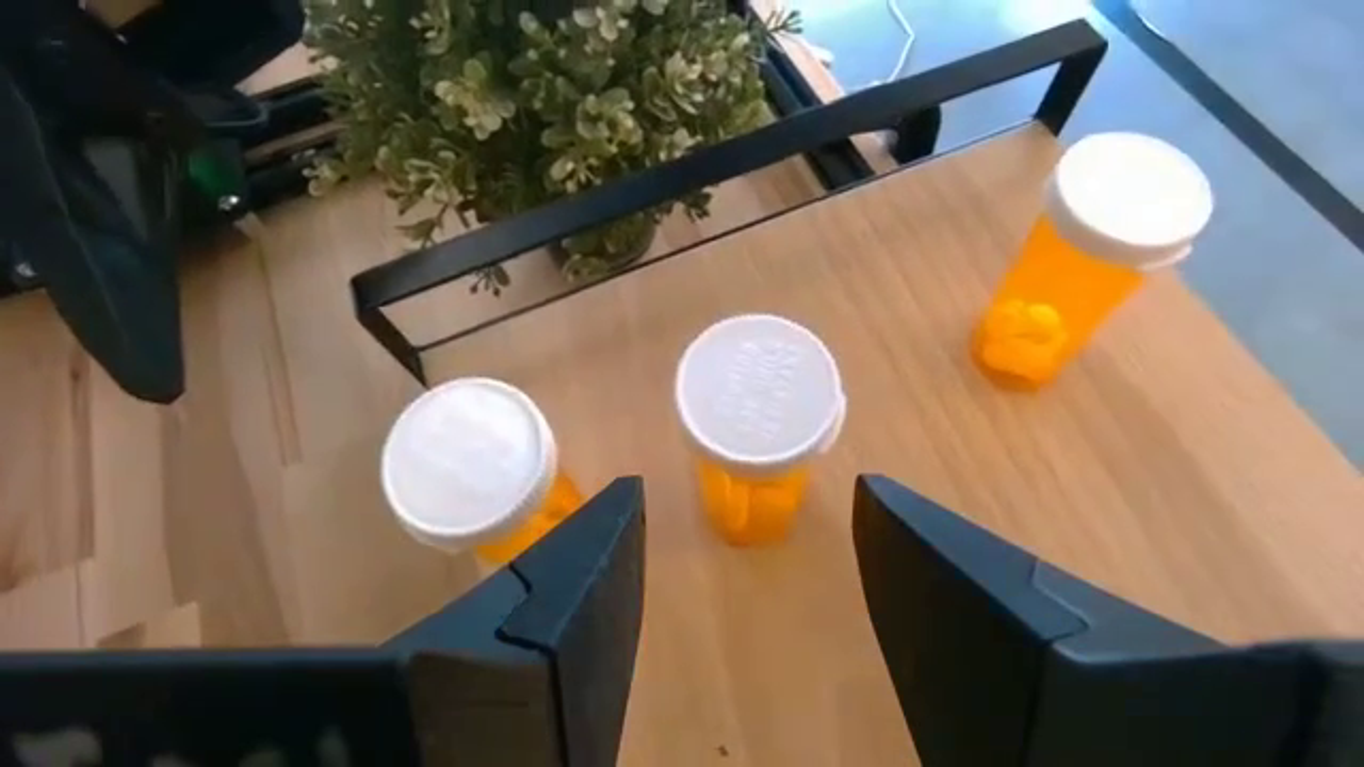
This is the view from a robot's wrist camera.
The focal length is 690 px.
- Scanning the photo from its right edge to its left, does the centre come after or before the orange bottle @ (x=1119, y=224)?
(A) before
(B) after
- B
- If a scanner read the photo column by column starting from the right, which would it reach first: the orange bottle @ (x=1119, y=224) or the white cap @ (x=472, y=457)?
(A) the white cap
(B) the orange bottle
- B
- If this photo were flipped upside down, would the orange bottle @ (x=1119, y=224) appear below the white cap @ (x=472, y=457)?
(A) yes
(B) no
- A
